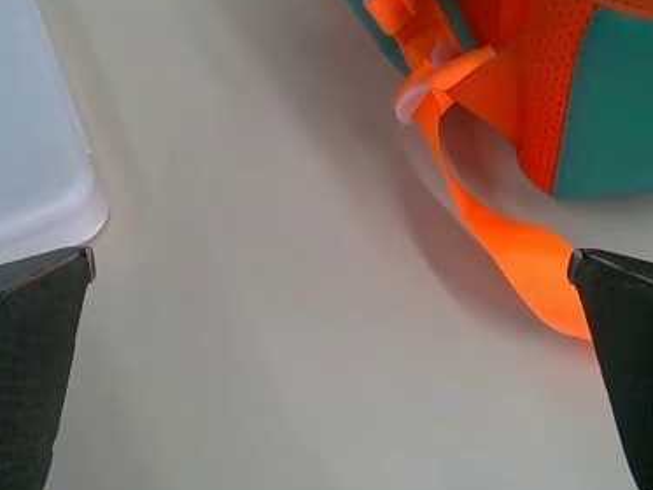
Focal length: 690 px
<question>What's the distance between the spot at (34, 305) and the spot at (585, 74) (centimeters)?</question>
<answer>Around 17.5 cm</answer>
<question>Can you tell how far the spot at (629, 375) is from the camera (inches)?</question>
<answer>Around 3.5 in</answer>
